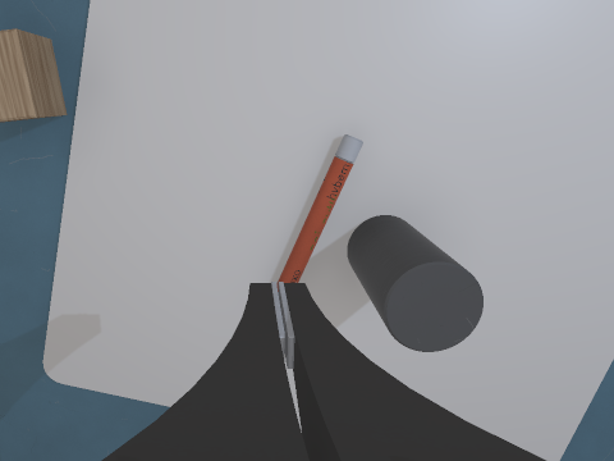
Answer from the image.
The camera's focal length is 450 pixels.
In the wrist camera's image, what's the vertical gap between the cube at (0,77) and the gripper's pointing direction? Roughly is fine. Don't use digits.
Up seven centimetres.

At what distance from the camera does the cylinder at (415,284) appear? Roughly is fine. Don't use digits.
Nineteen centimetres.

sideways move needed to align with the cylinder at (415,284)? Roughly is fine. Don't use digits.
Right six centimetres.

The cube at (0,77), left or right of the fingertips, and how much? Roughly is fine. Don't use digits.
Left twelve centimetres.

